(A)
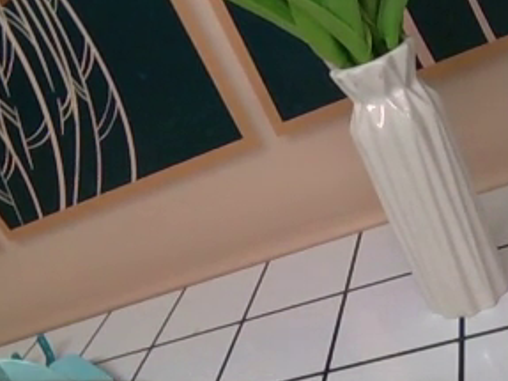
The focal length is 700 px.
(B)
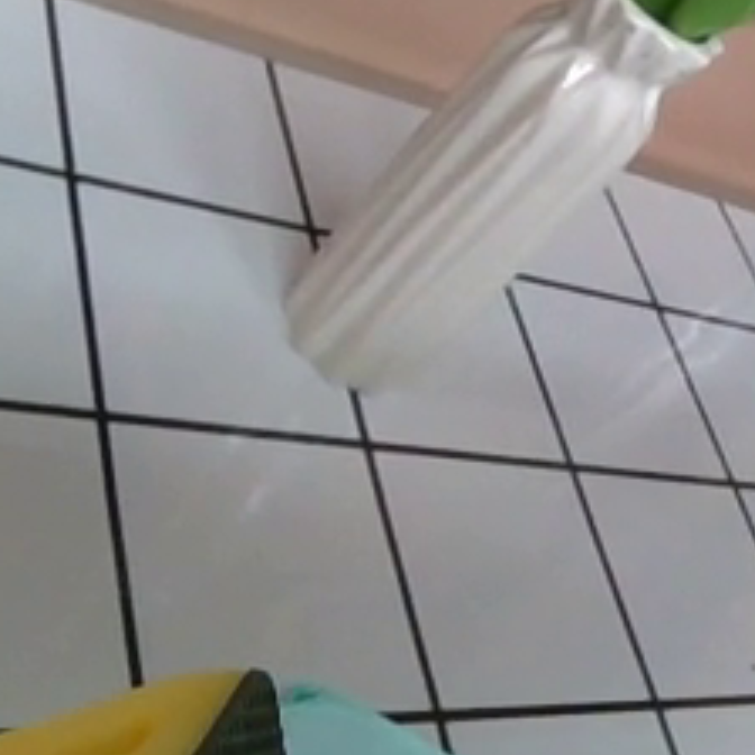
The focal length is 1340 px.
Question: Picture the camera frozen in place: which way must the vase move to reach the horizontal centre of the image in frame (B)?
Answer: Left

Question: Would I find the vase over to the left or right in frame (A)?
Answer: Right

